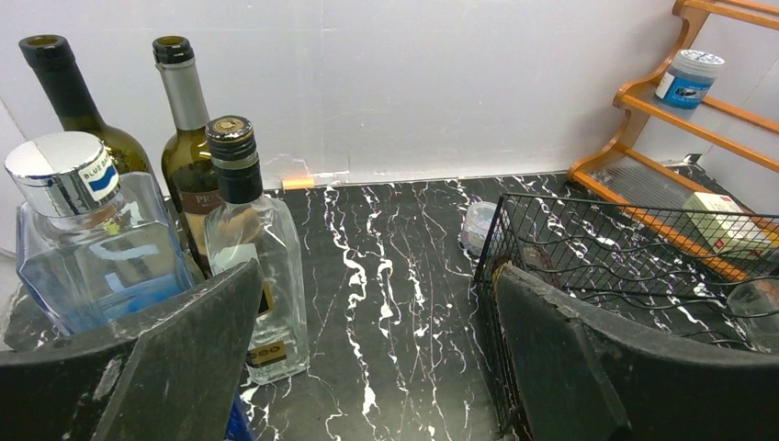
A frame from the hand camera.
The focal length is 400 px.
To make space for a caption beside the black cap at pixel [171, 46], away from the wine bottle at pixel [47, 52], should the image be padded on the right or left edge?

Right

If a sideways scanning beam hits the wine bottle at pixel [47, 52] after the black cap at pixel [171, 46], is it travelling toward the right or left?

Left

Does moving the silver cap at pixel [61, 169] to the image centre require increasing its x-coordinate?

Yes

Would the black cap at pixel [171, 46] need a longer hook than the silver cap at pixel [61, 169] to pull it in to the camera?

Yes

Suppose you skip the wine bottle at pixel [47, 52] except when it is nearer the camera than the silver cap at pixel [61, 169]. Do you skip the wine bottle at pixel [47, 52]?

Yes

